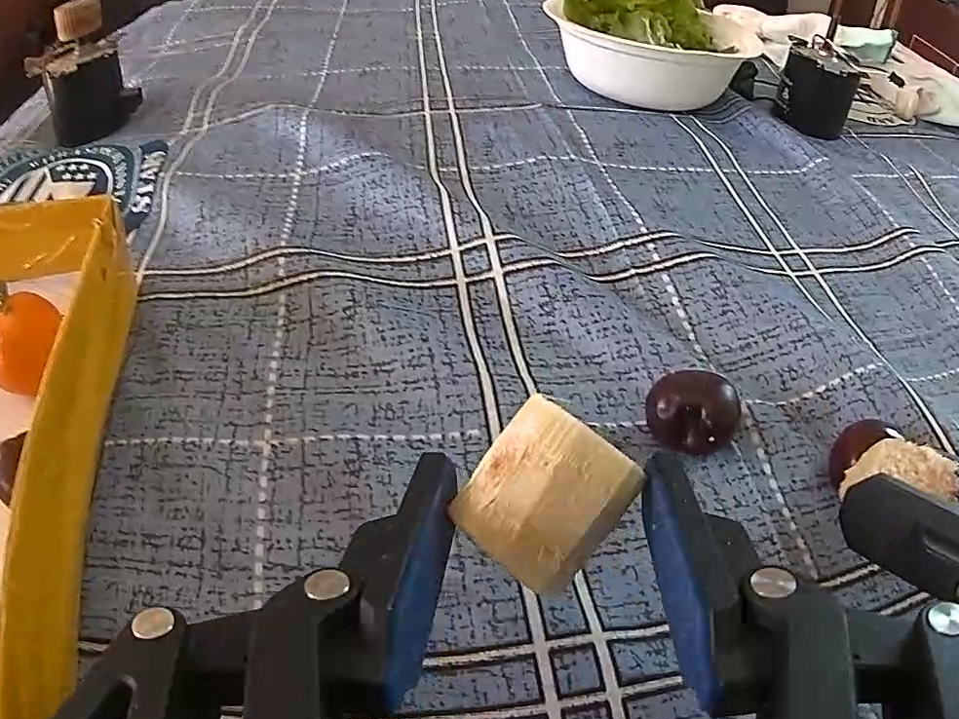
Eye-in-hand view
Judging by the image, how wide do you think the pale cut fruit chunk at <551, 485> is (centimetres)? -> 2.7 centimetres
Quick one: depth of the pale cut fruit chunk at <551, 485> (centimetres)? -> 10.4 centimetres
